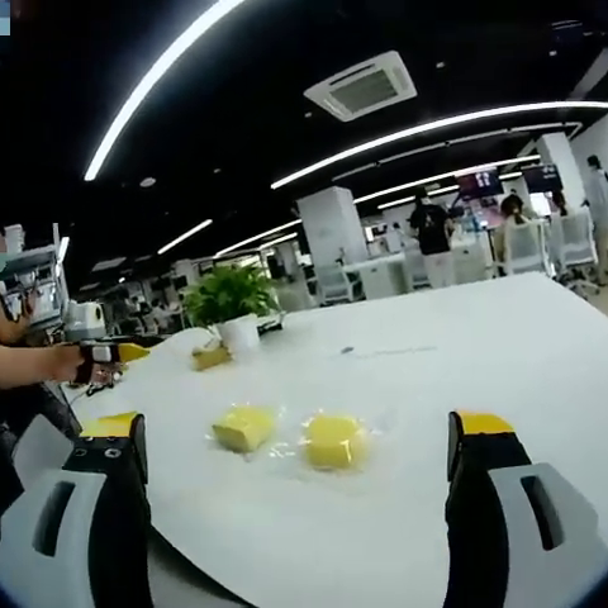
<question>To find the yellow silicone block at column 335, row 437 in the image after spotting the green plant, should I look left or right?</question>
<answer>right</answer>
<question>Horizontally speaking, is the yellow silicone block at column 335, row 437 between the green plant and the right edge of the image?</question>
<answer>yes</answer>
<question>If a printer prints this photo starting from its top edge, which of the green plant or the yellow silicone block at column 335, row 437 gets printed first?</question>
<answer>the green plant</answer>
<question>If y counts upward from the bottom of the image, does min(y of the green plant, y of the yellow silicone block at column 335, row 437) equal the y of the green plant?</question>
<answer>no</answer>
